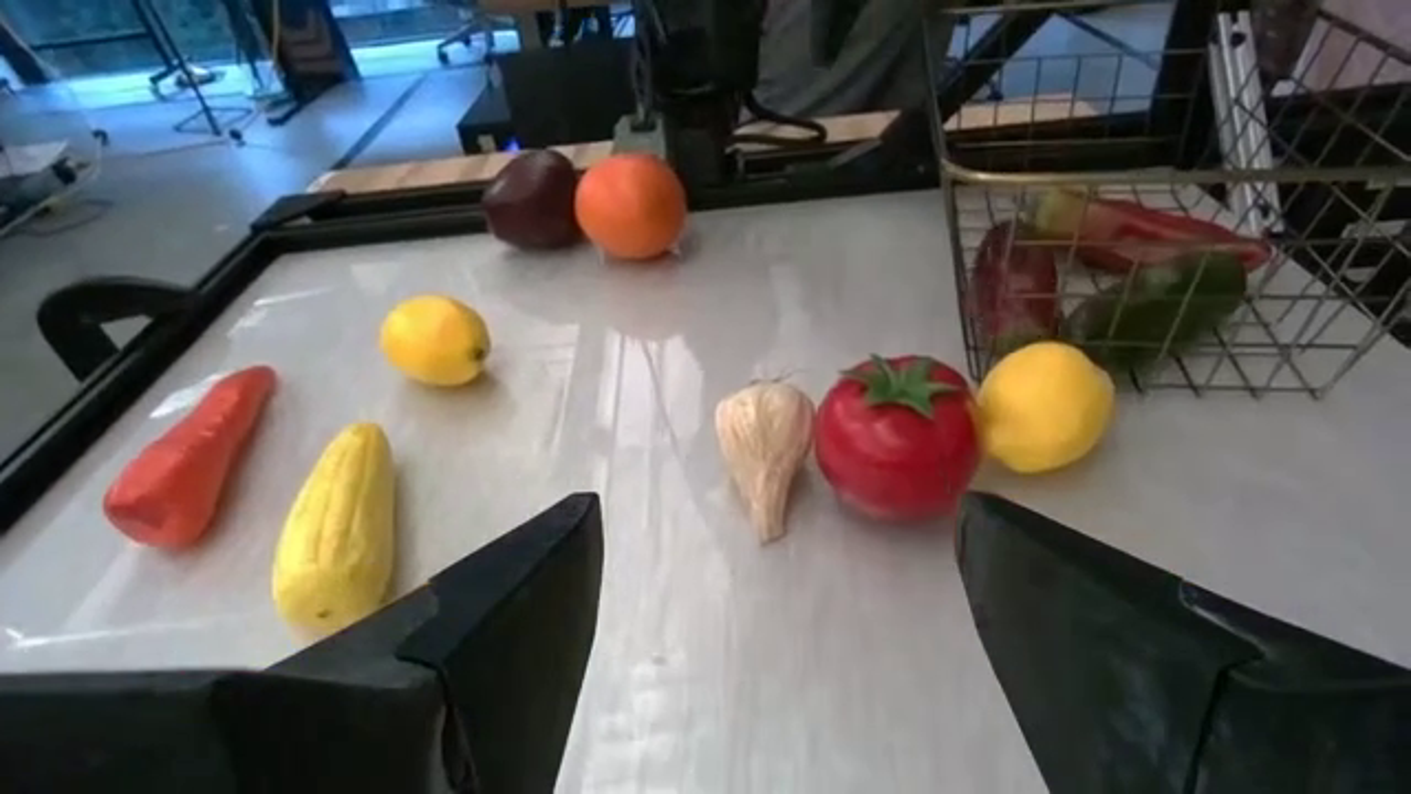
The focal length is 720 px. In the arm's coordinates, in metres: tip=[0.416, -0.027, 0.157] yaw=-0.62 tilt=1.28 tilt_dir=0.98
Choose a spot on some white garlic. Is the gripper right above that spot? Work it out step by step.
White garlic: pixel (768, 448)
Going straight down, the gripper lands: below the image
Error right in the image ≈ 0.003 m
Error up in the image ≈ 0.159 m
Image right, in the arm's axes = (cos(yaw), sin(yaw)) = (cos(-0.62), sin(-0.62)) = (0.814, -0.581)
Image up, in the arm's axes = (-sin(yaw), cos(yaw)) = (0.581, 0.814)
Move = error right × image right + error up × image up = 0.003 × (0.814, -0.581) + 0.159 × (0.581, 0.814) = (0.095, 0.128) m
Goal = tip + move = (0.416, -0.027) + (0.095, 0.128) = (0.511, 0.101) m
Distance to move = √(0.095² + 0.128²) = 0.159 m
Lined up (within 0.02 m)? 0.159 ≥ 0.02, so no
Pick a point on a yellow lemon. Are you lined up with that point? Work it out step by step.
Yellow lemon: pixel (1048, 406)
Going straight down, the gripper lands: below the image
Error right in the image ≈ 0.120 m
Error up in the image ≈ 0.162 m
Image right, in the arm's axes = (cos(yaw), sin(yaw)) = (cos(-0.62), sin(-0.62)) = (0.814, -0.581)
Image up, in the arm's axes = (-sin(yaw), cos(yaw)) = (0.581, 0.814)
Move = error right × image right + error up × image up = 0.120 × (0.814, -0.581) + 0.162 × (0.581, 0.814) = (0.192, 0.062) m
Goal = tip + move = (0.416, -0.027) + (0.192, 0.062) = (0.608, 0.035) m
Distance to move = √(0.192² + 0.062²) = 0.202 m
Lined up (within 0.02 m)? 0.202 ≥ 0.02, so no
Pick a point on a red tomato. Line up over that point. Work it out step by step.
Red tomato: pixel (898, 433)
Going straight down, the gripper lands: below the image
Error right in the image ≈ 0.052 m
Error up in the image ≈ 0.135 m
Image right, in the arm's axes = (cos(yaw), sin(yaw)) = (cos(-0.62), sin(-0.62)) = (0.814, -0.581)
Image up, in the arm's axes = (-sin(yaw), cos(yaw)) = (0.581, 0.814)
Move = error right × image right + error up × image up = 0.052 × (0.814, -0.581) + 0.135 × (0.581, 0.814) = (0.121, 0.080) m
Goal = tip + move = (0.416, -0.027) + (0.121, 0.080) = (0.537, 0.053) m
Distance to move = √(0.121² + 0.080²) = 0.145 m
Lined up already (within 0.02 m)? 0.145 ≥ 0.02, so no
